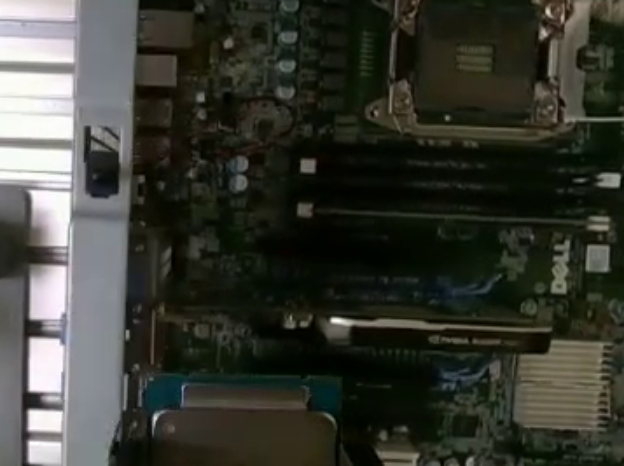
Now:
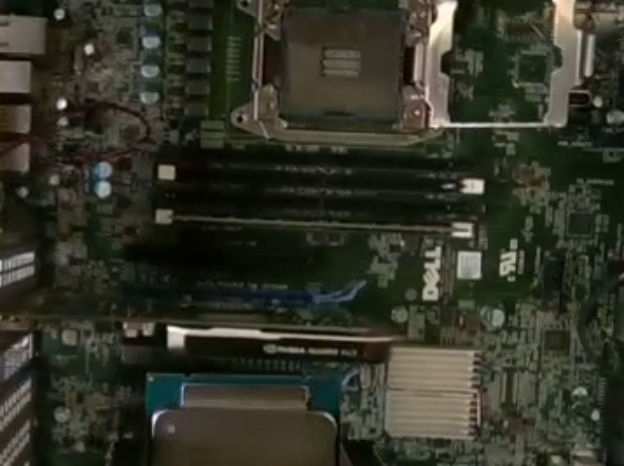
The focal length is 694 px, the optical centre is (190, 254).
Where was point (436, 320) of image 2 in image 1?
[564, 313]
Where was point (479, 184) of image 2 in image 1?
[616, 178]
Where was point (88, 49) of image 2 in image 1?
[227, 44]
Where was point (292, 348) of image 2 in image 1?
[455, 338]
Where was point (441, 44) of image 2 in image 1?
[576, 39]
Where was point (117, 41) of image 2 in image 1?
[252, 35]
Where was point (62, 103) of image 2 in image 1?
[200, 98]
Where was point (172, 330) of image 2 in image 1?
[335, 321]
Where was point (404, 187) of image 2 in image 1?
[535, 181]
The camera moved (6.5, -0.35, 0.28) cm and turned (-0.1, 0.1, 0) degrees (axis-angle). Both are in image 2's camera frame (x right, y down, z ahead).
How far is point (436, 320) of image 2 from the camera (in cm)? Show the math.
Match in image 1: (564, 313)
Lens distortion: small
With the camera's turn undone = (564, 313) rotated by (0.1, -0.1, 0) degrees = (562, 312)
Parallax in x = 562 - 436 = 126 px
Pixels from centre = 562 - 190 = 372 px
Depth = (focal length * move right - pixels from centre * move ahead) / parallax = (694 * 6.5 - 372 * 0.28) / 126 = (4511 - 104.16) / 126 = 4406.84 / 126 = 35.0 cm
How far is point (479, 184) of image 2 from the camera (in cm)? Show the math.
Match in image 1: (616, 178)
Lens distortion: small
With the camera's turn undone = (616, 178) rotated by (0.1, -0.1, 0) degrees = (614, 177)
Parallax in x = 614 - 479 = 135 px
Pixels from centre = 614 - 190 = 424 px
Depth = (focal length * move right - pixels from centre * move ahead) / parallax = (694 * 6.5 - 424 * 0.28) / 135 = (4511 - 118.72) / 135 = 4392.28 / 135 = 32.5 cm
